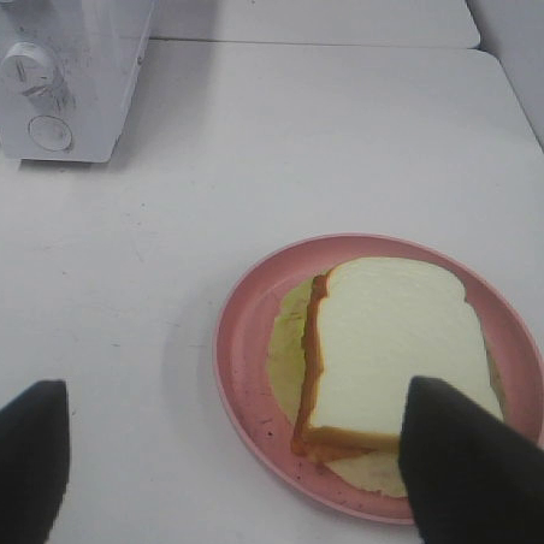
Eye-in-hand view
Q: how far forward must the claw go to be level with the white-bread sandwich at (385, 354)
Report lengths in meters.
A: 0.212 m
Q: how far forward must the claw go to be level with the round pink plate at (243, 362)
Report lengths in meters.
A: 0.255 m
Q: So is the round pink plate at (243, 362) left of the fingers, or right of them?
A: right
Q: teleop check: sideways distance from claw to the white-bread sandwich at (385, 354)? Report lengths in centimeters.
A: 9.3 cm right
